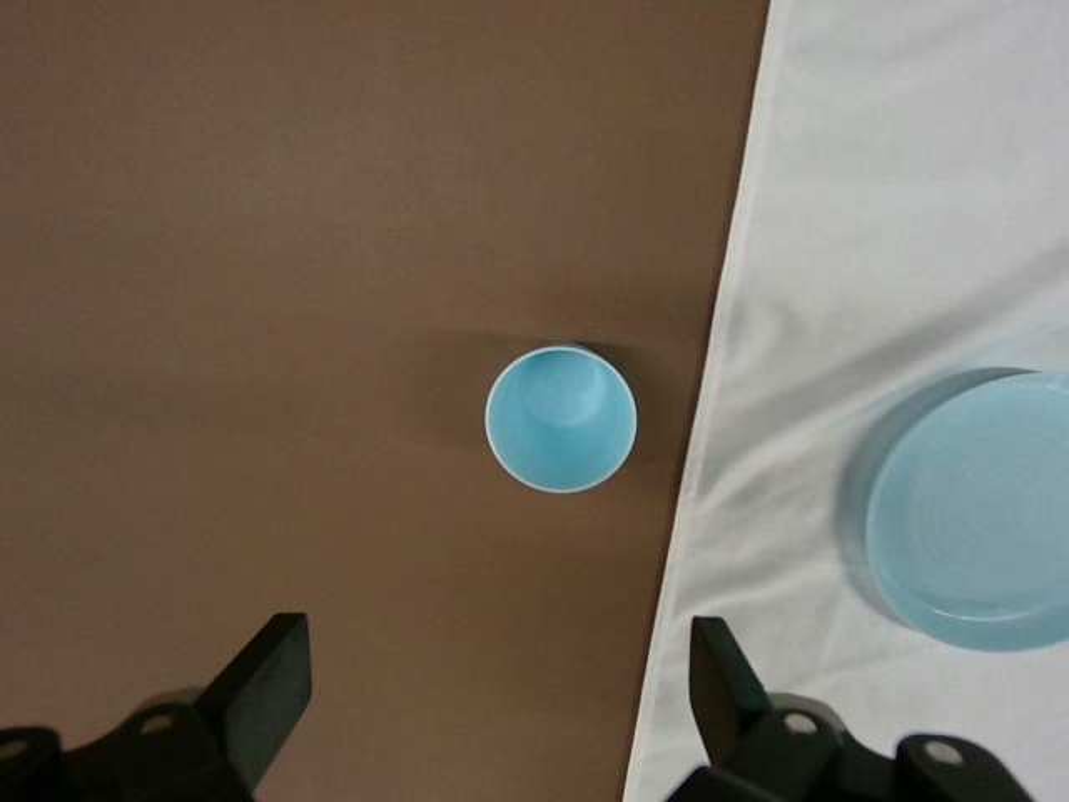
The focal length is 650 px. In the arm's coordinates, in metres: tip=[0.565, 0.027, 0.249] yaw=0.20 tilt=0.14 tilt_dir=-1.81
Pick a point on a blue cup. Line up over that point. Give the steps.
Blue cup: pixel (562, 416)
Spot straight below the gripper: (546, 422)
Gap right in the picture ≈ 0.010 m
Gap up in the picture ≈ 0.003 m
Picture right, in the arm's axes = (cos(yaw), sin(yaw)) = (cos(0.20), sin(0.20)) = (0.980, 0.199)
Picture up, in the arm's axes = (-sin(yaw), cos(yaw)) = (-0.199, 0.980)
Move = gap right · picture right + gap up · picture up = 0.010 · (0.980, 0.199) + 0.003 · (-0.199, 0.980) = (0.009, 0.005) m
New position = tip + move = (0.565, 0.027) + (0.009, 0.005) = (0.574, 0.032) m
Length of the move = √(0.009² + 0.005²) = 0.010 m
Lined up already (within 0.02 m)? 0.010 < 0.02, so yes
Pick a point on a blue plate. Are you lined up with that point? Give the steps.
Blue plate: pixel (966, 527)
Spot straight below the gripper: (546, 422)
Gap right in the picture ≈ 0.270 m
Gap up in the picture ≈ -0.072 m
Picture right, in the arm's axes = (cos(yaw), sin(yaw)) = (cos(0.20), sin(0.20)) = (0.980, 0.199)
Picture up, in the arm's axes = (-sin(yaw), cos(yaw)) = (-0.199, 0.980)
Move = gap right · picture right + gap up · picture up = 0.270 · (0.980, 0.199) + (-0.072) · (-0.199, 0.980) = (0.279, -0.017) m
New position = tip + move = (0.565, 0.027) + (0.279, -0.017) = (0.844, 0.010) m
Length of the move = √(0.279² + (-0.017)²) = 0.280 m
Lined up (within 0.02 m)? 0.280 ≥ 0.02, so no
